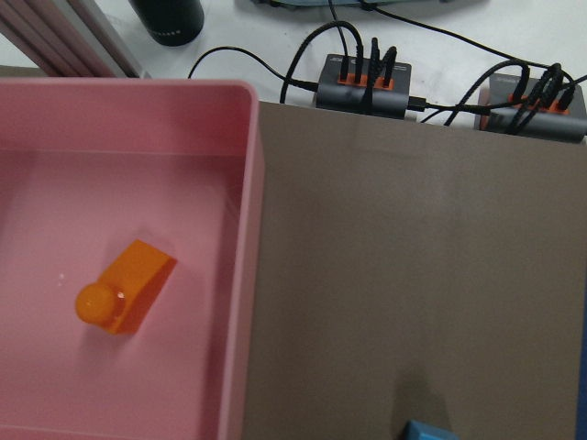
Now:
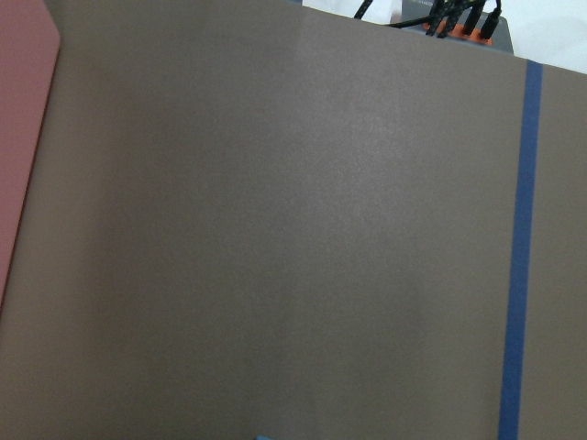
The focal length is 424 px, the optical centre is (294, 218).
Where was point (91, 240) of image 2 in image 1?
[258, 277]
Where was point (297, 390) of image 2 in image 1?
[400, 379]
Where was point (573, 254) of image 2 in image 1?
out of view
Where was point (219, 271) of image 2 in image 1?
[343, 298]
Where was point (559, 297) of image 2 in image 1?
out of view
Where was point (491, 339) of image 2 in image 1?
[541, 346]
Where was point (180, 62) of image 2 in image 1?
[307, 150]
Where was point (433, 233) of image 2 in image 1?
[495, 268]
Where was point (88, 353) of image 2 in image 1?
[263, 351]
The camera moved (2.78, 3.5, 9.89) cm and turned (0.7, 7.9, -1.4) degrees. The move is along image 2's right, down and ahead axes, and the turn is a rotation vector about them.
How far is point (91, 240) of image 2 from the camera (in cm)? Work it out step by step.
Same point in image 1: (258, 277)
Lens distortion: small
With the camera's turn undone = (258, 277) rotated by (-0.7, -7.9, 1.4) degrees = (196, 282)
Disparity in x = 196 - 91 = 105 px
Pixels from centre = 196 - 294 = -98 px
Depth = (focal length * move right - pixels from centre * move ahead) / disparity = (424 * 2.78 - (-98) * 9.89) / 105 = (1178.72 - (-969.22)) / 105 = 2147.94 / 105 = 20.5 cm
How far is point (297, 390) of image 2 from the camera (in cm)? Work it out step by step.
Same point in image 1: (400, 379)
Lens distortion: small
With the camera's turn undone = (400, 379) rotated by (-0.7, -7.9, 1.4) degrees = (336, 383)
Disparity in x = 336 - 297 = 39 px
Pixels from centre = 336 - 294 = 42 px
Depth = (focal length * move right - pixels from centre * move ahead) / disparity = (424 * 2.78 - 42 * 9.89) / 39 = (1178.72 - 415.38) / 39 = 763.34 / 39 = 19.6 cm
